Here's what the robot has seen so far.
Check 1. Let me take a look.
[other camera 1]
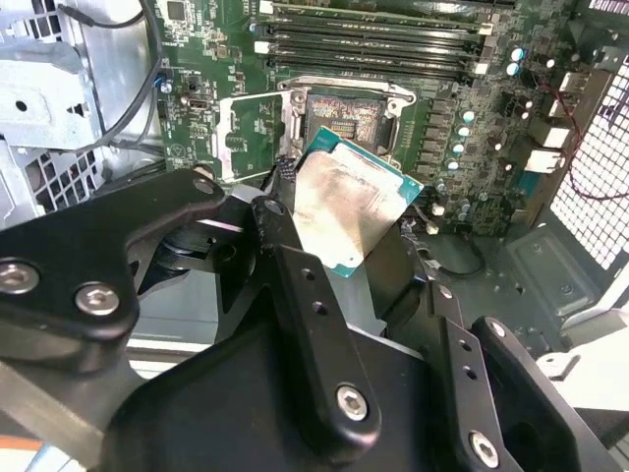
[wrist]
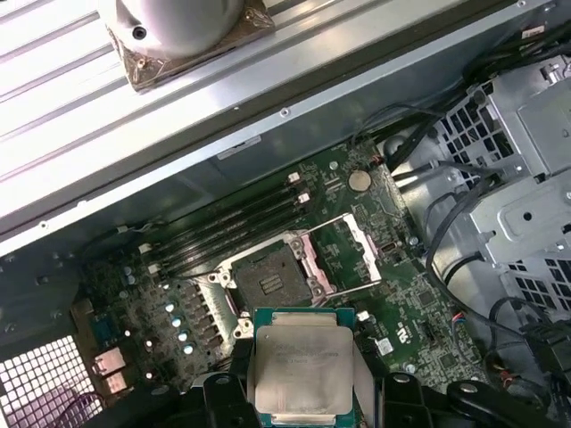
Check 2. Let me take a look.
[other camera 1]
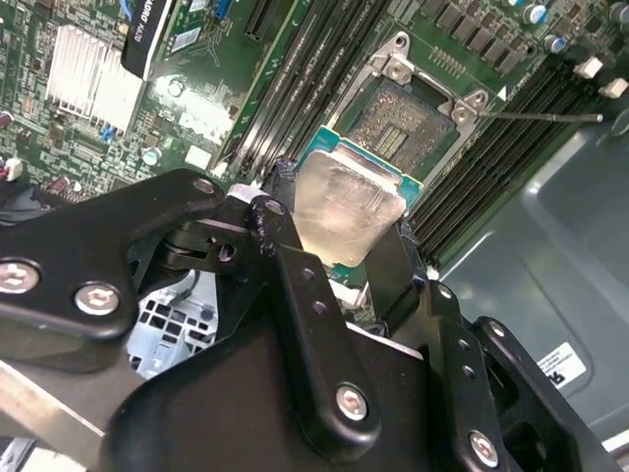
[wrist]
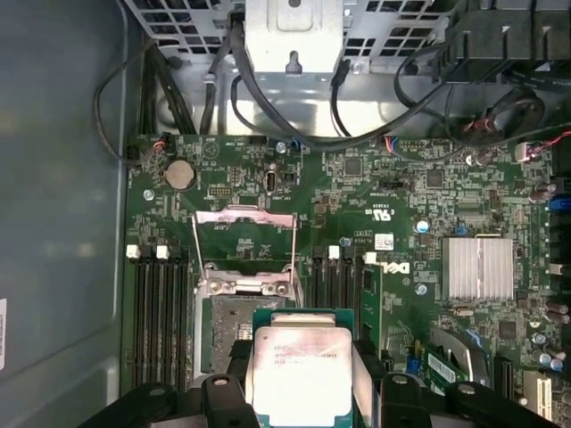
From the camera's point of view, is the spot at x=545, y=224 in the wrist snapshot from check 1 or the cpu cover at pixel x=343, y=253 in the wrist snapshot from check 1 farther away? cpu cover at pixel x=343, y=253 in the wrist snapshot from check 1
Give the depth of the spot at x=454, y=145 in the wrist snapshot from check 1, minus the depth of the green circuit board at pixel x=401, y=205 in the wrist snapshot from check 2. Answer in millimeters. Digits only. 73
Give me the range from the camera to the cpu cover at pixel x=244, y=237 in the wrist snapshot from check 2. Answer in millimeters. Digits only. 252
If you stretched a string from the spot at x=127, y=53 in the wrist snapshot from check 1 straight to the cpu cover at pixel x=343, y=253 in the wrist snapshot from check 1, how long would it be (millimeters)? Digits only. 295
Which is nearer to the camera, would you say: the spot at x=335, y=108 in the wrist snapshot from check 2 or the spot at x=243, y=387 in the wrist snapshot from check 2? spot at x=243, y=387 in the wrist snapshot from check 2
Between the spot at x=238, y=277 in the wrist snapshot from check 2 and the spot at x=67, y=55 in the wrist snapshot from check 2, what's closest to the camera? spot at x=67, y=55 in the wrist snapshot from check 2
